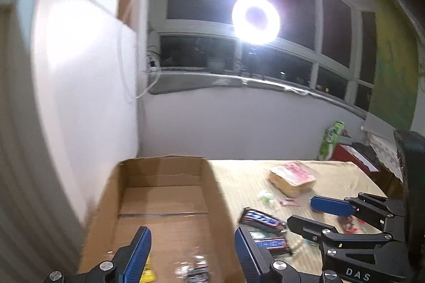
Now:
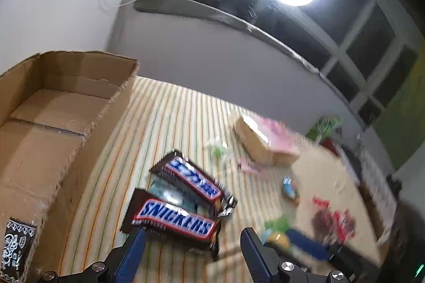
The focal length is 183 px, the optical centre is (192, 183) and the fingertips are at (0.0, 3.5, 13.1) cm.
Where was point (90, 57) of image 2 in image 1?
[166, 160]
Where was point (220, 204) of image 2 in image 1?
[280, 227]
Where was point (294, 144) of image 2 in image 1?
[310, 174]
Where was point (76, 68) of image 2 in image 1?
[155, 169]
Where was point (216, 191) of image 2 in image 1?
[276, 221]
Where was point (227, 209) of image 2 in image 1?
[284, 229]
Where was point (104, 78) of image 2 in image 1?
[183, 173]
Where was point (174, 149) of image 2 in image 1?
[245, 207]
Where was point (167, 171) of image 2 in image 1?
[247, 219]
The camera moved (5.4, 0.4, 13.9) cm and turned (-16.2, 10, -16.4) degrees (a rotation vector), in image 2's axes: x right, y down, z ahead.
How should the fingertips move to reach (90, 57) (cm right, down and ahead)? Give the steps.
Match in image 1: (166, 160)
Lens distortion: too large to triangulate
Depth by eye ≈ 16.2 cm
Right of the camera ≈ -12.8 cm
Down from the camera ≈ -15.8 cm
From the fingertips = (right, down, depth) − fingertips = (-12.8, -15.8, 16.2) − (0.0, 3.5, 13.1) = (-12.8, -19.3, 3.1) cm
Between the fingers? no
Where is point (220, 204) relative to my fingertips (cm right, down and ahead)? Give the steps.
Match in image 1: (280, 227)
Lens distortion: too large to triangulate
Depth by eye ≈ 16.5 cm
Right of the camera = (x − centre x) × depth ÷ focal length = (220 − 192) × 16.5 ÷ 183 = 2.5 cm
Down from the camera = (y − centre y) × depth ÷ focal length = (204 − 183) × 16.5 ÷ 183 = 1.9 cm
From the fingertips = (right, down, depth) − fingertips = (2.5, 1.9, 16.5) − (0.0, 3.5, 13.1) = (2.5, -1.6, 3.4) cm
Between the fingers? no
